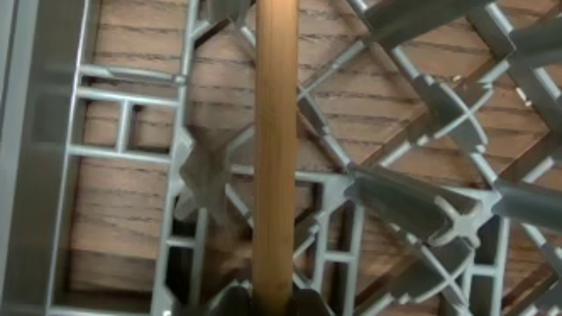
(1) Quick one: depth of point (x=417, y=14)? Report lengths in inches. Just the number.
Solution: 6.2
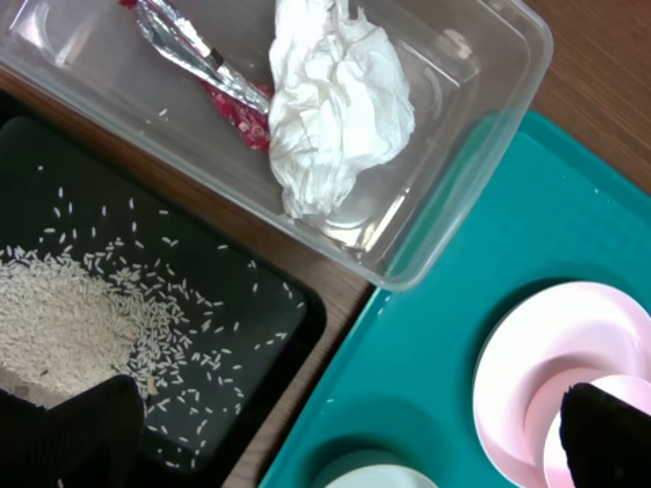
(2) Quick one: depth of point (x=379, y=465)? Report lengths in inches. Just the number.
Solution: 13.0
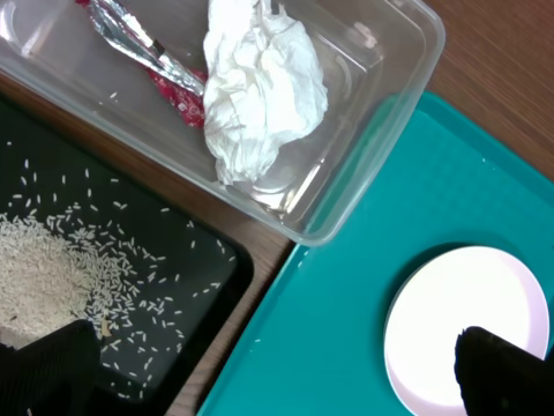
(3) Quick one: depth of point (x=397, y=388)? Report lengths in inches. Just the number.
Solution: 14.4
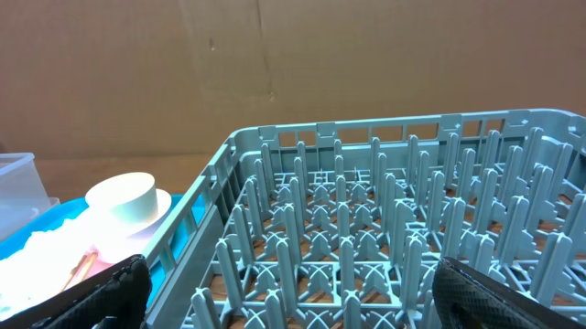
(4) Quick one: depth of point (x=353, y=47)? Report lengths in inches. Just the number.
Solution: 21.1
